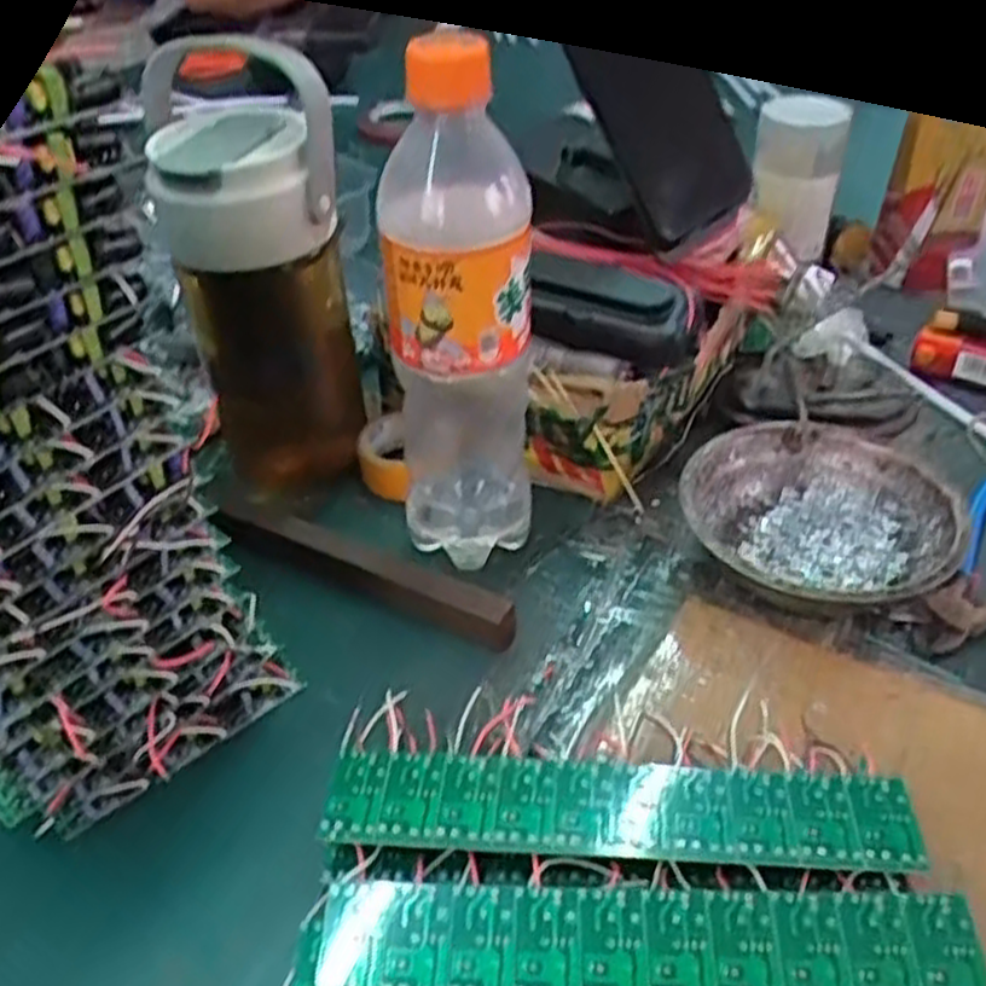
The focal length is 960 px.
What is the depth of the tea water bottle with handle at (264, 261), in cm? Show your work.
Edges: (224, 33), (276, 490)
True size ≈ 23.0 cm
Size in pixels = √((276 - 224)² + (490 - 33)²) = 460 px
Depth = focal length · true size / size in pixels = 960 · 23.0 / 460 = 48.0 cm
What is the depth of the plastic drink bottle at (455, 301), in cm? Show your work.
Edges: (455, 28), (455, 567)
True size ≈ 23.7 cm
Size in pixels = 567 - 28 = 539 px
Depth = focal length · true size / size in pixels = 960 · 23.7 / 539 = 42.2 cm
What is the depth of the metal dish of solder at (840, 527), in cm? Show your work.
Edges: (677, 490), (967, 542)
True size ≈ 14.2 cm
Size in pixels = √((967 - 677)² + (542 - 490)²) = 295 px
Depth = focal length · true size / size in pixels = 960 · 14.2 / 295 = 46.2 cm
